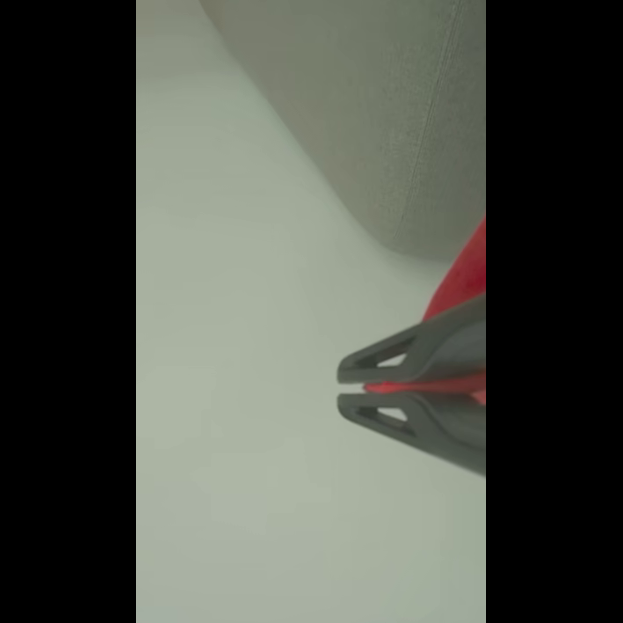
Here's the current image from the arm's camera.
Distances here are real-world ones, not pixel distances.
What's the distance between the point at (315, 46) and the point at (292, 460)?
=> 51.7 cm
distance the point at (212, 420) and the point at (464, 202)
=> 41.3 cm
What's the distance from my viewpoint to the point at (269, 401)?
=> 53.7 cm
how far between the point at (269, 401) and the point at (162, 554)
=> 21.4 cm
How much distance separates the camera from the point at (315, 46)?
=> 59.6 cm
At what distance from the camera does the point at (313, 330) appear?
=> 61.5 cm
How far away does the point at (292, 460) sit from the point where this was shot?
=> 49.2 cm
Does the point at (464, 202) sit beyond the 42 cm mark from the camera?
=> yes
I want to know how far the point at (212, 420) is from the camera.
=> 51.2 cm
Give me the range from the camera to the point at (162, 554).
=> 40.6 cm
